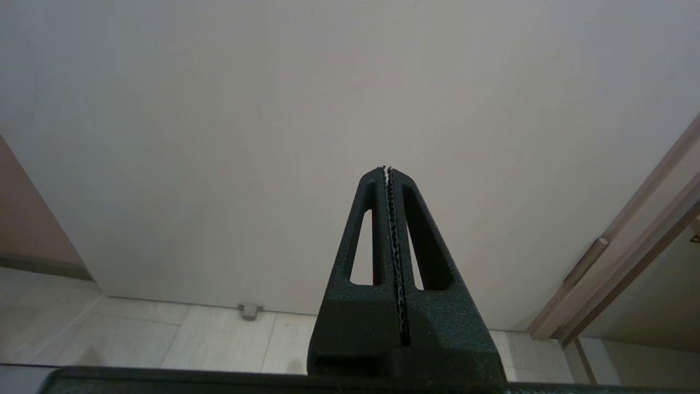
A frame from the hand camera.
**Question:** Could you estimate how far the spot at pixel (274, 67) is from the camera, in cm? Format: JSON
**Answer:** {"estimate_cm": 42.0}

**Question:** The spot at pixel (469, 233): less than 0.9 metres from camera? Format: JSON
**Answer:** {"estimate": true}

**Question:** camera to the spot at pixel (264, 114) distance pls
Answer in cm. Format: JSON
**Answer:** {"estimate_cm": 46.3}

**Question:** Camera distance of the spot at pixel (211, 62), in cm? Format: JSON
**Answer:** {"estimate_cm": 42.0}

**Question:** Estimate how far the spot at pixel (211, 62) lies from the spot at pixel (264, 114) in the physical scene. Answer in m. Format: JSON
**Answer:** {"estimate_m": 0.088}

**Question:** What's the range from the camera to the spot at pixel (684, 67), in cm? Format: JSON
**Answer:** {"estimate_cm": 38.9}

